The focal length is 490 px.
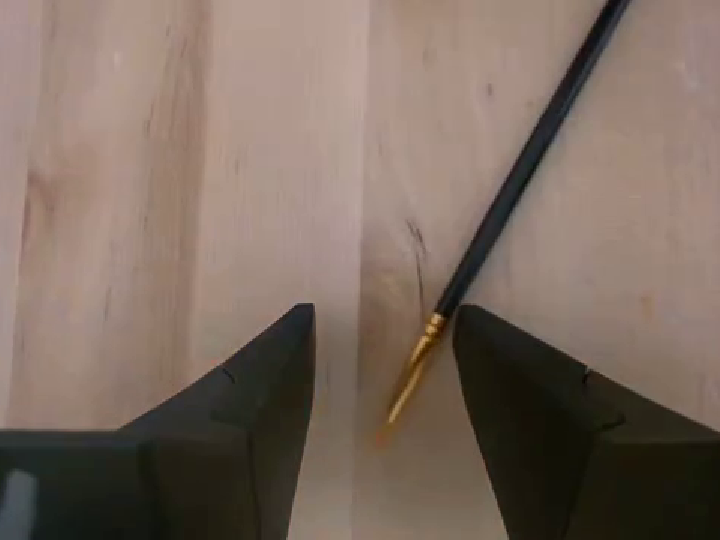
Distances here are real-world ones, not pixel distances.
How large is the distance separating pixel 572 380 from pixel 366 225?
56mm

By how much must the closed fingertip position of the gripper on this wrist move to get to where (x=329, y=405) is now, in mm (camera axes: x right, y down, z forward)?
(-15, 12, 1)

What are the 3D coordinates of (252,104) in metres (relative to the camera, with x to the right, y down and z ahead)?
(-0.026, -0.040, 0.118)

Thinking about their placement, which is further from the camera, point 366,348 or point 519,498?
point 366,348

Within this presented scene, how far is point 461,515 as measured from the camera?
10.5 cm

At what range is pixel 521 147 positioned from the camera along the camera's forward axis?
10.8cm

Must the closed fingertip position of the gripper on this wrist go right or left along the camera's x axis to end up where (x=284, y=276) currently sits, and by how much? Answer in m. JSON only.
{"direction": "left", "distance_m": 0.026}

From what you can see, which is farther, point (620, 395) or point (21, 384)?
point (21, 384)

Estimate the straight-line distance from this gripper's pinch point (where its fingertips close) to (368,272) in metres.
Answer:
0.02

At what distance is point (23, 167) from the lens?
0.12 meters

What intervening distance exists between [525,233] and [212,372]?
72 millimetres

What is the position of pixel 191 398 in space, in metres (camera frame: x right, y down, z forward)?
(-0.023, 0.017, 0.064)

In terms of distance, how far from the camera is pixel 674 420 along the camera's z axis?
62 mm

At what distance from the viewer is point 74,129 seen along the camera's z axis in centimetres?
12.4

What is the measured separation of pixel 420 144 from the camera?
11.1 cm

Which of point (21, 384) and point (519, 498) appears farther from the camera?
point (21, 384)

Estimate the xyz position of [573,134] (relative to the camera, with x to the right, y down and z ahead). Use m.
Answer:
(0.047, -0.030, 0.107)

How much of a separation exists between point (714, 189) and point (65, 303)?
0.500 feet

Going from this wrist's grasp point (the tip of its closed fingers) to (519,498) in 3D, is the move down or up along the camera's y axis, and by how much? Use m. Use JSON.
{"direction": "down", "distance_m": 0.018}

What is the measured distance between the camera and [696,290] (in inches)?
4.01

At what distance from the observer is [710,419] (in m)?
0.10

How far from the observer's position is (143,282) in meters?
0.12

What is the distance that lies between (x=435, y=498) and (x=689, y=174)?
0.288ft

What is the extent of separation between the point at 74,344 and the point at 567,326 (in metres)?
0.12

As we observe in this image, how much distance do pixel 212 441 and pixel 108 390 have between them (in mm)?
86
